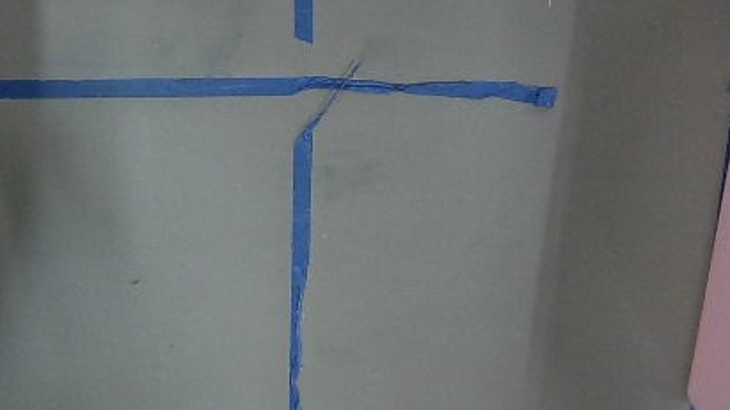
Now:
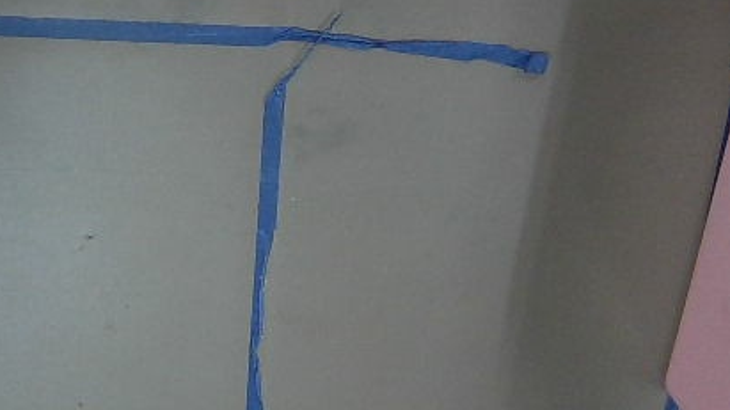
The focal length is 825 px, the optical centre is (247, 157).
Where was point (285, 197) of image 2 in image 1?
[317, 235]
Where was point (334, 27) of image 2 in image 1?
[355, 74]
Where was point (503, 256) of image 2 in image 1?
[525, 280]
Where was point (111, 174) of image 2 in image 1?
[152, 222]
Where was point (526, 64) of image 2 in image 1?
[536, 99]
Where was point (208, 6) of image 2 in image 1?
[238, 61]
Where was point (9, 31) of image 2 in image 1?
[54, 93]
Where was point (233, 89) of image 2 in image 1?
[264, 137]
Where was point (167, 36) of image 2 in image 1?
[201, 91]
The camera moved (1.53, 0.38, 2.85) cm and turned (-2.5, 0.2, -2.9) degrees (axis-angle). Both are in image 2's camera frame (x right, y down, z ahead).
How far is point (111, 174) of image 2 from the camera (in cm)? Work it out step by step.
Match in image 1: (152, 222)
Lens distortion: small
Without the rotation = (152, 222) rotated by (2.5, -0.2, 2.9) degrees = (147, 181)
Parallax in x = 147 - 111 = 36 px
Pixels from centre = 147 - 247 = -100 px
Depth = (focal length * move right - pixels from centre * move ahead) / parallax = (825 * 1.53 - (-100) * 2.85) / 36 = (1262.25 - (-285)) / 36 = 1547.25 / 36 = 43.0 cm
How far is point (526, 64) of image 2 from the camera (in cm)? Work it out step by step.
Match in image 1: (536, 99)
Lens distortion: small
Without the rotation = (536, 99) rotated by (2.5, -0.2, 2.9) degrees = (537, 77)
Parallax in y = 77 - 64 = 13 px
Pixels from centre = 77 - 157 = -80 px
Depth = (focal length * move down - pixels from centre * move ahead) / parallax = (825 * 0.38 - (-80) * 2.85) / 13 = (313.5 - (-228)) / 13 = 541.5 / 13 = 41.7 cm
